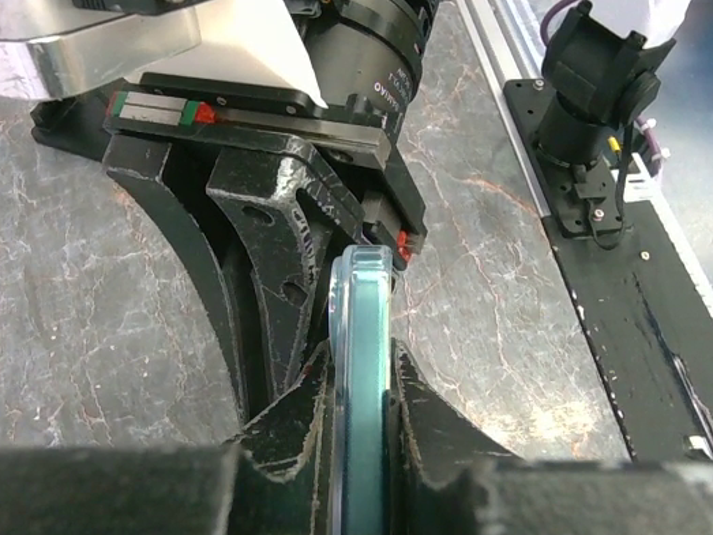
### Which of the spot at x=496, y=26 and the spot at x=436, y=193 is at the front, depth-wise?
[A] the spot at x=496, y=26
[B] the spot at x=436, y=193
[B]

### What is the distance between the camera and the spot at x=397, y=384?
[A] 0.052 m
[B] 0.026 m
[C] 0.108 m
[C]

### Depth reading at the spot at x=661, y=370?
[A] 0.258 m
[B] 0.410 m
[B]

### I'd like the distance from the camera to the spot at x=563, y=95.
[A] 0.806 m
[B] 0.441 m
[B]

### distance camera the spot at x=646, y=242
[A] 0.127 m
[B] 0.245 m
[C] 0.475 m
[C]

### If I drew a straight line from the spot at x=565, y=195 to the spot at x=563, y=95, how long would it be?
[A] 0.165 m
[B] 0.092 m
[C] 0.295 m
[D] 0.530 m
[B]

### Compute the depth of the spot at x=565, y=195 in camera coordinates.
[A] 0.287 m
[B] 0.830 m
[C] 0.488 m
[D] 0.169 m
[C]

